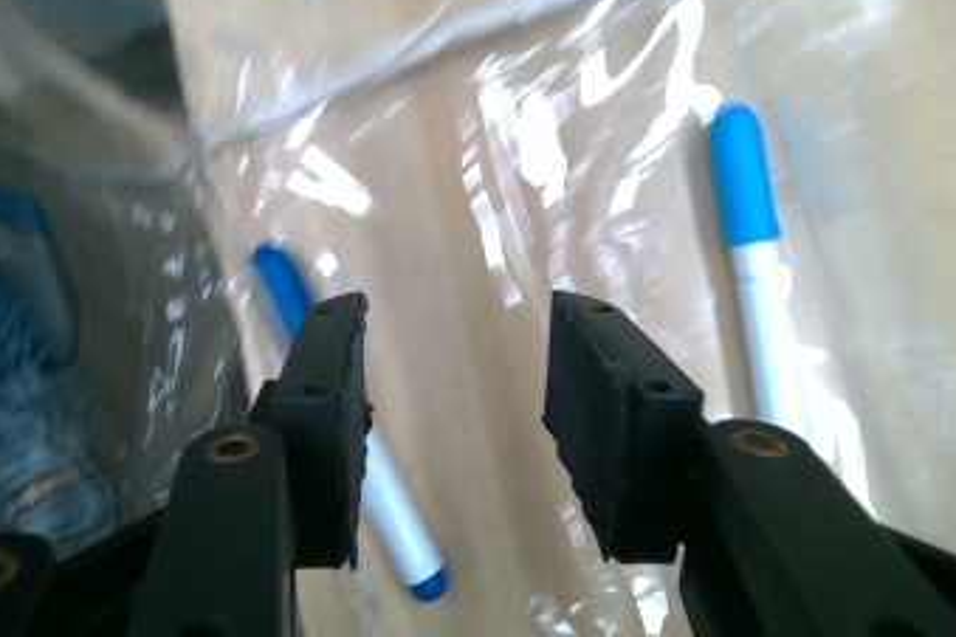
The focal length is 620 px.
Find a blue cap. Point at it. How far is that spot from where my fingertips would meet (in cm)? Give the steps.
Where the fingertips would meet: at (453, 334), depth ≈ 11.2 cm
Blue cap: at (737, 136), depth ≈ 20.7 cm
Forward = object depth − fingertip depth = 20.7 − 11.2 = 9.5 cm
Right of the fingertips ≈ 10.4 cm
Down from the fingertips ≈ -6.2 cm
Total distance = √(forward² + right² + down²) = √(9.5² + 10.4² + (-6.2)²) = 15.4 cm
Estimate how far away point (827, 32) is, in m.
0.22
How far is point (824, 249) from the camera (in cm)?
21.6
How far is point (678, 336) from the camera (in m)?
0.22
